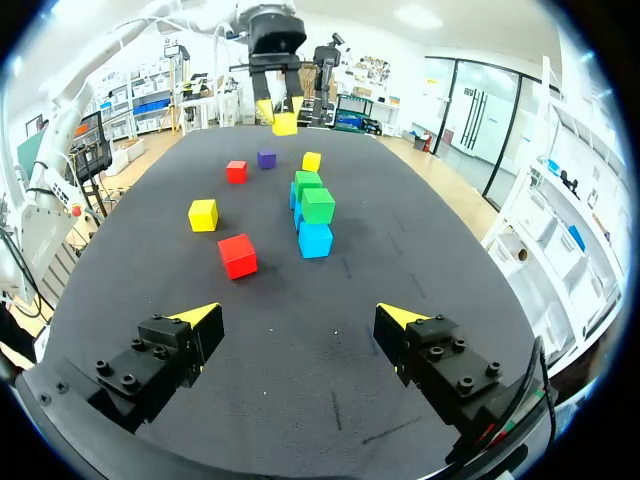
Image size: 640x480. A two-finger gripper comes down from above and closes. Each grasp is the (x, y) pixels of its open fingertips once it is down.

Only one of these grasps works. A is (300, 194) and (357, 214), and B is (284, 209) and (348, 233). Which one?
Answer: B

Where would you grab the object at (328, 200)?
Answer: [[291, 224], [338, 222]]

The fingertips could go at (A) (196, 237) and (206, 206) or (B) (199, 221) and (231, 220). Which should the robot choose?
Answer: A

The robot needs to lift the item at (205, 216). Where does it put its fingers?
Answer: [[187, 221], [224, 220]]

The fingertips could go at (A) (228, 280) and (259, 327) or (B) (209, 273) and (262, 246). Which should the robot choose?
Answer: B

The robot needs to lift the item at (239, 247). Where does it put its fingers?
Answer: [[214, 270], [261, 255]]

